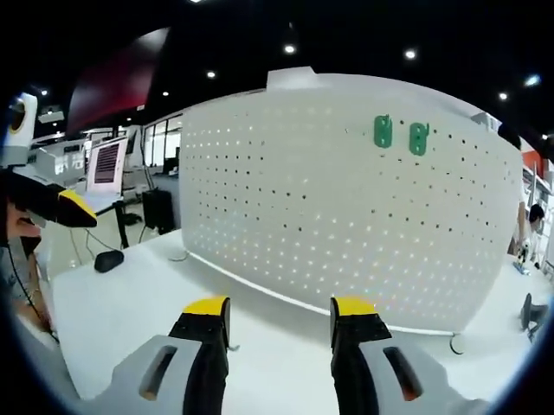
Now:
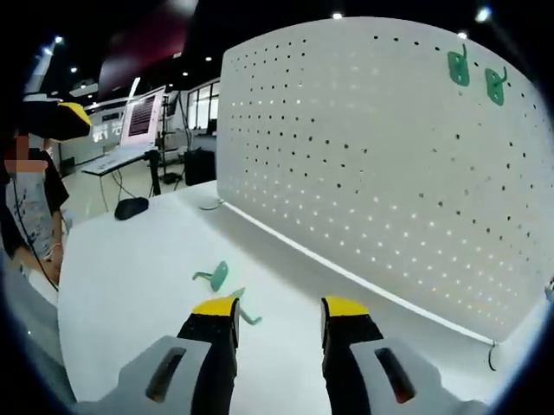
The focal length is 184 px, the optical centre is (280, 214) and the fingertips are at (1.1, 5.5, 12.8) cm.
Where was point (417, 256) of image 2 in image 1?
[373, 274]
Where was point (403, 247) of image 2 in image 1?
[360, 269]
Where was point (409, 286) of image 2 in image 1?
[371, 300]
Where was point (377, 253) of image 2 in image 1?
[339, 278]
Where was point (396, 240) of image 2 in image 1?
[353, 265]
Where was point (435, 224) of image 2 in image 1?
[384, 248]
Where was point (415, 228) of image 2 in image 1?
[368, 253]
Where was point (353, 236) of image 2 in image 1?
[316, 268]
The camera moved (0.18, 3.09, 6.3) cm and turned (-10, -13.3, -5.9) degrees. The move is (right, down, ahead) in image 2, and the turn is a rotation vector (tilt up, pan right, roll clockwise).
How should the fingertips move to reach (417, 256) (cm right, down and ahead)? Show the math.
Match in image 1: (373, 274)
Lens distortion: too large to triangulate
Depth by eye ≈ 17.3 cm
Right of the camera ≈ 16.8 cm
Down from the camera ≈ 5.2 cm
Offset = (right, down, depth) − fingertips = (16.8, 5.2, 17.3) − (1.1, 5.5, 12.8) = (15.7, -0.3, 4.5) cm
Is that point where the fingertips would close? no
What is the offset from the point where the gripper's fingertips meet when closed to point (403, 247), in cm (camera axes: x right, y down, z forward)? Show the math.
Match in image 1: (360, 269)
Lens distortion: too large to triangulate
Depth by eye ≈ 18.4 cm
Right of the camera ≈ 15.1 cm
Down from the camera ≈ 4.1 cm
Offset = (right, down, depth) − fingertips = (15.1, 4.1, 18.4) − (1.1, 5.5, 12.8) = (14.0, -1.4, 5.6) cm
Is that point where the fingertips would close? no
